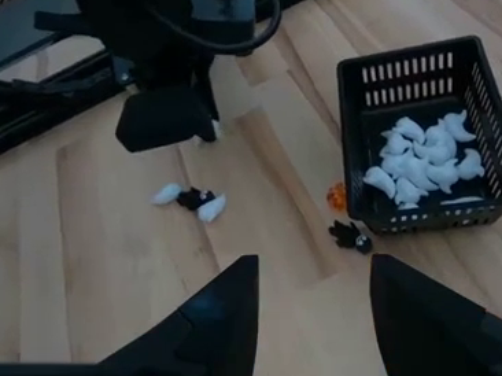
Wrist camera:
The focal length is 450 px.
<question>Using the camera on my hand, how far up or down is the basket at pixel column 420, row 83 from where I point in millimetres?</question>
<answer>Up 10 mm.</answer>
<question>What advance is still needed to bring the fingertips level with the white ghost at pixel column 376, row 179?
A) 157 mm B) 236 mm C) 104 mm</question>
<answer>B) 236 mm</answer>
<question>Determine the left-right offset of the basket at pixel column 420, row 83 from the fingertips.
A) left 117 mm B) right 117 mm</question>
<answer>B) right 117 mm</answer>
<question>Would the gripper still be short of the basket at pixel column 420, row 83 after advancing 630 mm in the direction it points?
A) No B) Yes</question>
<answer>A) No</answer>
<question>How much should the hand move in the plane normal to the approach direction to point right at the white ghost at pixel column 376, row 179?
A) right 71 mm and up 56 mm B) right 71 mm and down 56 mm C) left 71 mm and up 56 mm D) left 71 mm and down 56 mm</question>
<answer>B) right 71 mm and down 56 mm</answer>
